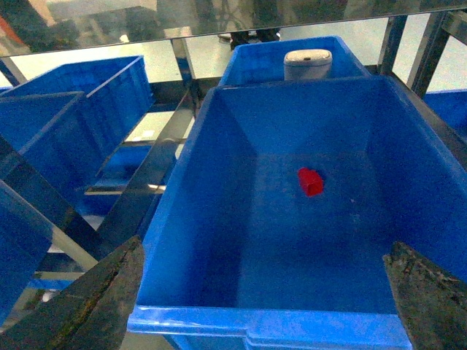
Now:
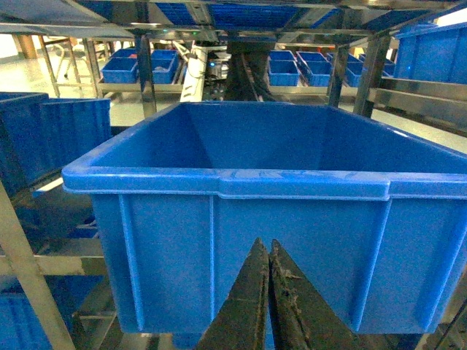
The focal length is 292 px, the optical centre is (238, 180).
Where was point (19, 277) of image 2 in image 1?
hidden
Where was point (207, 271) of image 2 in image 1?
out of view
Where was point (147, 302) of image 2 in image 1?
out of view
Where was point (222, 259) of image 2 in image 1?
out of view
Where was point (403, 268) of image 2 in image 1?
out of view
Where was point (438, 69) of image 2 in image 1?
out of view
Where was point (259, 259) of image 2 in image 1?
on the gripper
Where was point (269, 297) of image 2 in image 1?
on the gripper
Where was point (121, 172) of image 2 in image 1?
[165, 318]
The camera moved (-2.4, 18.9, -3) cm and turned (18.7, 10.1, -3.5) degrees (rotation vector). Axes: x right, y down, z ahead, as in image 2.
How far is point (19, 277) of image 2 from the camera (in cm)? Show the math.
Same point in image 1: hidden, so can't triangulate
Depth ≈ 41.7 cm
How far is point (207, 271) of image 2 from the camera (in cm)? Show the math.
Same point in image 1: out of view, so can't triangulate
Depth ≈ 25.6 cm
